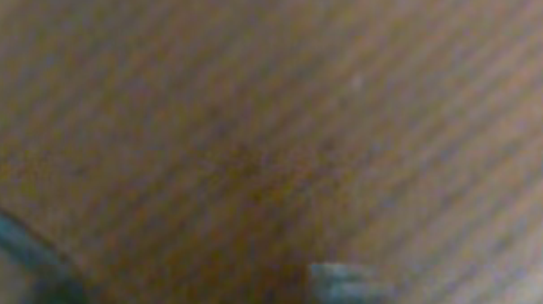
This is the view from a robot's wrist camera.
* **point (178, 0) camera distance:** 9.8 cm
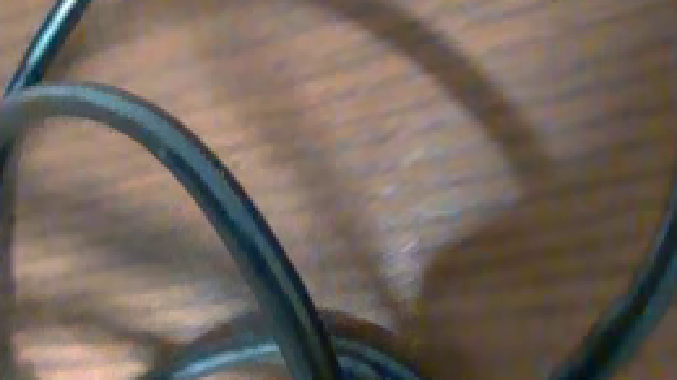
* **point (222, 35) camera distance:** 12.7 cm
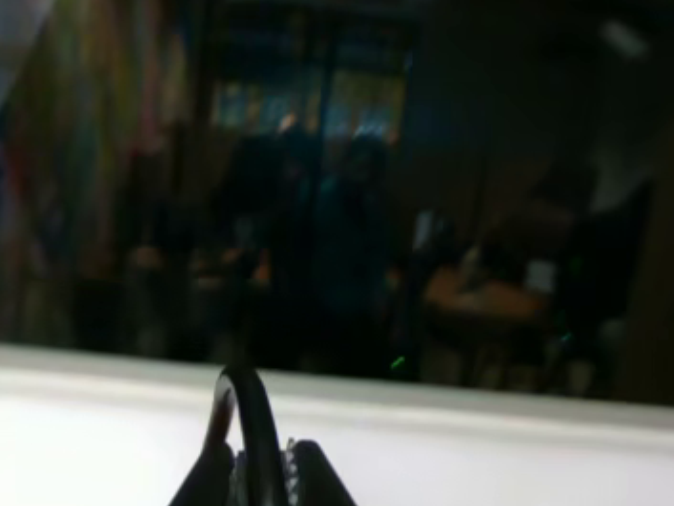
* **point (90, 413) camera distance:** 55.4 cm
